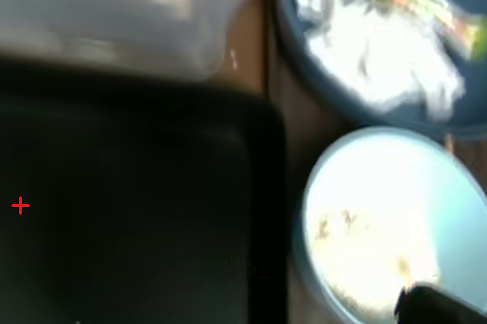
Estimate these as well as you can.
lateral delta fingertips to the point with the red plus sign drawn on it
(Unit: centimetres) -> Left: 9.7 centimeters
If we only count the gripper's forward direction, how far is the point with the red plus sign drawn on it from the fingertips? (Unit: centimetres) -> Approximately 14.6 centimeters
